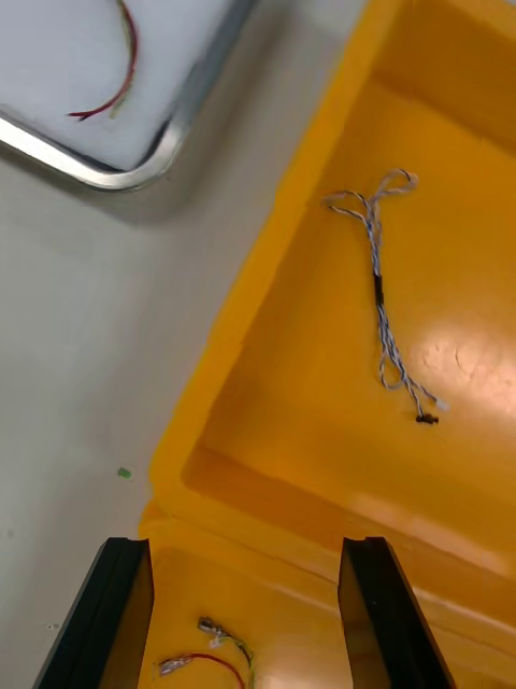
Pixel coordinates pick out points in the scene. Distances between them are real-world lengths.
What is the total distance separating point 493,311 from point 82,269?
27.3 centimetres

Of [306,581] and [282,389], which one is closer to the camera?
[306,581]

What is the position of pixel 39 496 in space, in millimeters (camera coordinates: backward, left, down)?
(-263, 131, 95)

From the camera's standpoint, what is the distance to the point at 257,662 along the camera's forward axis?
0.283 m

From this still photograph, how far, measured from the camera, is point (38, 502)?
0.863 ft

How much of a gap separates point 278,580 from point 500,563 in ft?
0.603

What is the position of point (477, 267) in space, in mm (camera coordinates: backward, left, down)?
(-284, -154, -52)

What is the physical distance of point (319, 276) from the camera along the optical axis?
27.6 cm

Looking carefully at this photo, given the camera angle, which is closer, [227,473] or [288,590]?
[288,590]

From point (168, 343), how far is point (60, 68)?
0.594 feet

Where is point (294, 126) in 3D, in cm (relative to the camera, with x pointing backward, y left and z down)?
(-27.2, -2.9, -14.0)

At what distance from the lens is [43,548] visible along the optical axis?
0.883 ft

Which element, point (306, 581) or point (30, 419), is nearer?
point (306, 581)

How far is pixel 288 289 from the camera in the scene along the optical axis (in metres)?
0.275

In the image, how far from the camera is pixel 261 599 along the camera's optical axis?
0.922 ft

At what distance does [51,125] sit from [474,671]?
39.8cm

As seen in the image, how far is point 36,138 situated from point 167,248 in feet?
0.313

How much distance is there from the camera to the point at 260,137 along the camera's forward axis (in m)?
0.270

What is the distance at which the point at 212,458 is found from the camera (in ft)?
0.876

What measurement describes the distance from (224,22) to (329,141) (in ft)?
0.389

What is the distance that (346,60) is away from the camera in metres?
0.209
